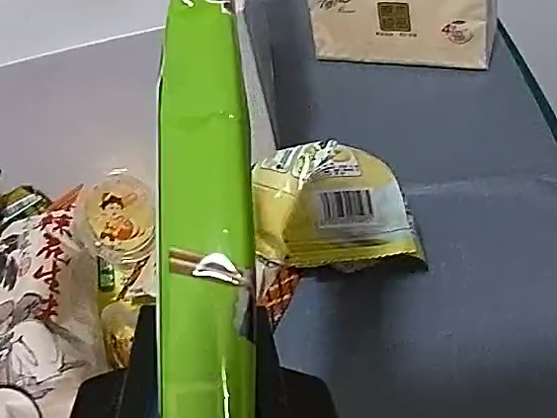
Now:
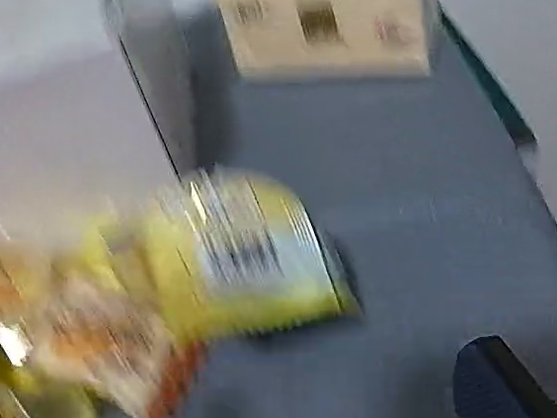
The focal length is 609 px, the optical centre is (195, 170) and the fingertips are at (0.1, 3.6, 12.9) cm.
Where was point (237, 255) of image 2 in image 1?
[343, 206]
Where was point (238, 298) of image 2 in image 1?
[340, 240]
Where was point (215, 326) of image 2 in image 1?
[314, 262]
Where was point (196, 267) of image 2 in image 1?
[311, 208]
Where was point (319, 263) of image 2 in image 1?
[404, 219]
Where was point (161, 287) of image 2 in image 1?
[269, 226]
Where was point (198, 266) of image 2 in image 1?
[313, 208]
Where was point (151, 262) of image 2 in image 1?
[261, 205]
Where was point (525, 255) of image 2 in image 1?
out of view
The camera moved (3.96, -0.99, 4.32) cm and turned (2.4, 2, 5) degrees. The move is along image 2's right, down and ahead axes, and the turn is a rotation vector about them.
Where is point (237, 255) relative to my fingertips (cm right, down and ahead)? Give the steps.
Match in image 1: (343, 206)
Lens distortion: small
Corrected for the turn = (343, 206) rotated by (-2.4, -2, -5) degrees = (325, 219)
Shift in x = 325 - 237 = 88 px
Pixels from centre = 325 - 195 = 130 px
Depth = (focal length * move right - pixels from centre * move ahead) / shift = (609 * 3.96 - 130 * 4.32) / 88 = (2411.64 - 561.6) / 88 = 1850.04 / 88 = 21.0 cm
Right of the camera = (x - centre x) * depth / focal length = (237 - 195) * 21.0 / 609 = 1.4 cm
Down from the camera = (y - centre y) * depth / focal length = (255 - 170) * 21.0 / 609 = 2.9 cm
From the fingertips = (right, down, depth) - fingertips = (1.4, 2.9, 21.0) - (0.1, 3.6, 12.9) = (1.3, -0.7, 8.1) cm
If I closed now, would that point be between the fingertips? no
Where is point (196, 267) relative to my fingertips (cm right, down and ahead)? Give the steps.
Match in image 1: (311, 208)
Lens distortion: small
Corrected for the turn = (311, 208) rotated by (-2.4, -2, -5) degrees = (293, 224)
Shift in x = 293 - 196 = 97 px
Pixels from centre = 293 - 195 = 98 px
Depth = (focal length * move right - pixels from centre * move ahead) / shift = (609 * 3.96 - 98 * 4.32) / 97 = (2411.64 - 423.36) / 97 = 1988.28 / 97 = 20.5 cm
Right of the camera = (x - centre x) * depth / focal length = (196 - 195) * 20.5 / 609 = 0.0 cm
Down from the camera = (y - centre y) * depth / focal length = (267 - 170) * 20.5 / 609 = 3.3 cm
From the fingertips = (right, down, depth) - fingertips = (0.0, 3.3, 20.5) - (0.1, 3.6, 12.9) = (-0.1, -0.3, 7.6) cm
If I closed now, would that point be between the fingertips? no
